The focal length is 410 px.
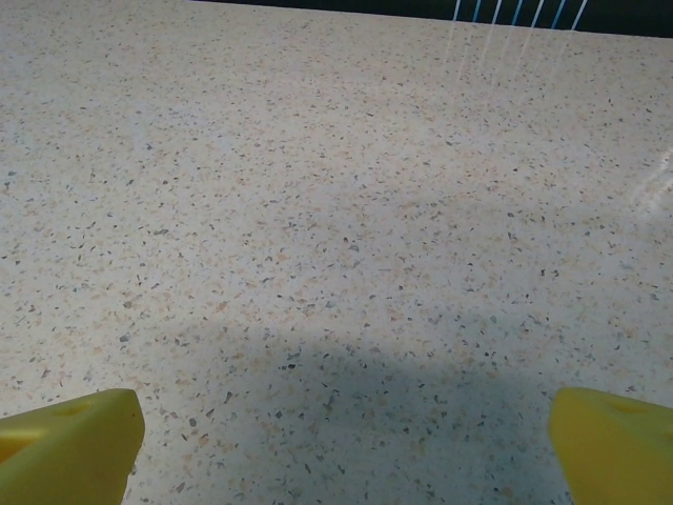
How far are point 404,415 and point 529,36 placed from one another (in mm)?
351

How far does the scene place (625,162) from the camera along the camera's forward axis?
0.256m

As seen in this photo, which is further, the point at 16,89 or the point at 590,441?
the point at 16,89

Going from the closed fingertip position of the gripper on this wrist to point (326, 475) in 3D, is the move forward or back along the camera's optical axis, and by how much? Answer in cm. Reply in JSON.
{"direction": "forward", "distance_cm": 5.4}

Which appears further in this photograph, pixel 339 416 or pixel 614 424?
pixel 339 416

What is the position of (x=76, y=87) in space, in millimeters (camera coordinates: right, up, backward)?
(-191, 123, -297)

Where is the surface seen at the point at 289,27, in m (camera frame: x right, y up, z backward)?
(-0.043, 0.201, -0.360)

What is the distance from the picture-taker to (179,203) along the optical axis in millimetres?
227

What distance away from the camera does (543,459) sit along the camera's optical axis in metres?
0.151

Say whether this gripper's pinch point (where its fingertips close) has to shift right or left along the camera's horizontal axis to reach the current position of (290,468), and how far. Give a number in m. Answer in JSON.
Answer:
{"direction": "left", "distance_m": 0.018}

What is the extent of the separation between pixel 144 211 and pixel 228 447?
0.444 ft

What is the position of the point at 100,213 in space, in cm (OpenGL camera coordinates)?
(-12.9, 2.4, -22.2)

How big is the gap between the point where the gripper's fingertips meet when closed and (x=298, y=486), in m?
0.071

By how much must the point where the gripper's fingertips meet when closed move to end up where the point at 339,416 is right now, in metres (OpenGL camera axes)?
(-0.001, -0.027, -0.067)

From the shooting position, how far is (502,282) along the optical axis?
19.9 centimetres

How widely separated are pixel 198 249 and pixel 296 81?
165 mm

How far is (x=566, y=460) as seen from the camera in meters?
0.088

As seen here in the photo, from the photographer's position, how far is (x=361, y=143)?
26.2 centimetres

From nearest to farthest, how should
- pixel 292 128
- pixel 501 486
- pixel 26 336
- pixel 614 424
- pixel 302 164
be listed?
pixel 614 424, pixel 501 486, pixel 26 336, pixel 302 164, pixel 292 128

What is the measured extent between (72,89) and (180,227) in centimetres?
17.1

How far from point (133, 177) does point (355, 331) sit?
0.162 metres

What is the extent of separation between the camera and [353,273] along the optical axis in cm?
20.1

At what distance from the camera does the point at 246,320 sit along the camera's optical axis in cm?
18.4

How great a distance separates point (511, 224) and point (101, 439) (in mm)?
207

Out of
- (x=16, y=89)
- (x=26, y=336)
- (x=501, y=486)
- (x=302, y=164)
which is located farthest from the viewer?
(x=16, y=89)

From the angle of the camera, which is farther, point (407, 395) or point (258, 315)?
point (258, 315)

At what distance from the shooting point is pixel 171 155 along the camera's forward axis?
25.2cm
